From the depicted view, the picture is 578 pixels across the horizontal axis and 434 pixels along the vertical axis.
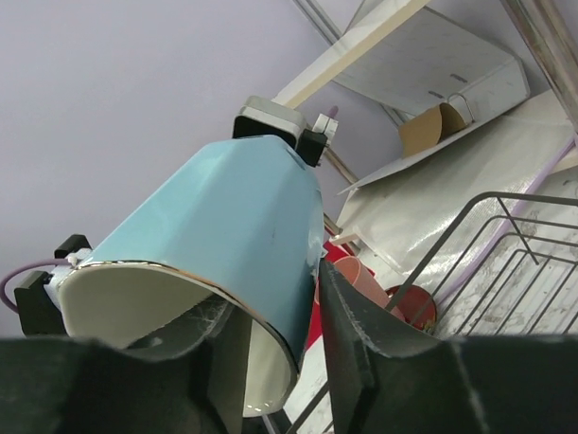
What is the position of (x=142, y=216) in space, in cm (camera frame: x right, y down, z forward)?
(-4.6, 0.0, 11.7)

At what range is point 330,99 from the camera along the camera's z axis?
930 millimetres

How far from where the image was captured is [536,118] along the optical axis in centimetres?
56.9

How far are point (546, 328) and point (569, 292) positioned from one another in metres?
0.05

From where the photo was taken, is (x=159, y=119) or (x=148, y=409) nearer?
(x=148, y=409)

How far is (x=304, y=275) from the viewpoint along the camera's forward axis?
129 mm

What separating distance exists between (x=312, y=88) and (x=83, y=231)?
562 mm

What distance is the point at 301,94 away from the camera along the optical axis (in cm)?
56.1

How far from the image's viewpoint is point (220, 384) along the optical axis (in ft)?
0.23

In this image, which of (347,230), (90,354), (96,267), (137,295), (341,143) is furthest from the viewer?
(341,143)

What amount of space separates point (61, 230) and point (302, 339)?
2.617ft

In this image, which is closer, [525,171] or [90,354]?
[90,354]

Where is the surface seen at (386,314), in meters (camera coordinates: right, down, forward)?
(0.024, 0.024, 0.092)

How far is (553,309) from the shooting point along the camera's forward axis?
419 millimetres

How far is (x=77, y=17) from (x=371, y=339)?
35.69 inches

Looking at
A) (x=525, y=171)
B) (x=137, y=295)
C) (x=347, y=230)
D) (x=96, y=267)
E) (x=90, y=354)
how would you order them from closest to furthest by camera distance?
(x=90, y=354), (x=96, y=267), (x=137, y=295), (x=525, y=171), (x=347, y=230)

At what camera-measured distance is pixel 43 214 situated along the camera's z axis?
29.48 inches

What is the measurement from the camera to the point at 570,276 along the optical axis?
43.1 centimetres

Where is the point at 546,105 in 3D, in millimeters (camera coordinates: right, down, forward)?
(406, -175, 574)

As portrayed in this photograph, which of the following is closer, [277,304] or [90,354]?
[90,354]

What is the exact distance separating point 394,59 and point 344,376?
0.79m

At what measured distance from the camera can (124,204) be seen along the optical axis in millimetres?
793

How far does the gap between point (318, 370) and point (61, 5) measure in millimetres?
855
